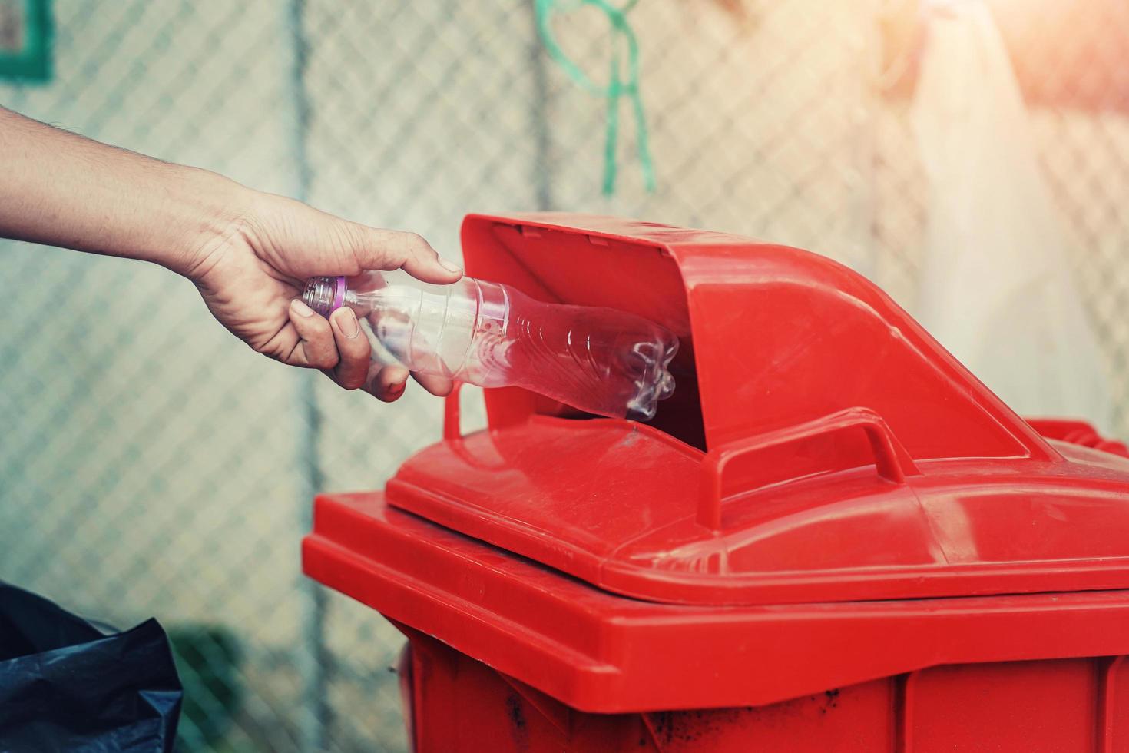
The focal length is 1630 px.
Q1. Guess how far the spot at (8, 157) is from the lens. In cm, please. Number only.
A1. 89.0

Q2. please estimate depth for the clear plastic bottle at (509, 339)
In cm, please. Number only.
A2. 101.5

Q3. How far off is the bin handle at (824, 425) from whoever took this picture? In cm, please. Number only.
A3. 82.0

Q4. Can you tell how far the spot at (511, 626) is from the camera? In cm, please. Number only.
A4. 81.6

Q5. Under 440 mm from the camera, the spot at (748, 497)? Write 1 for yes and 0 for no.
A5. 0

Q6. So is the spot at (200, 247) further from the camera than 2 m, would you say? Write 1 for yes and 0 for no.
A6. 0

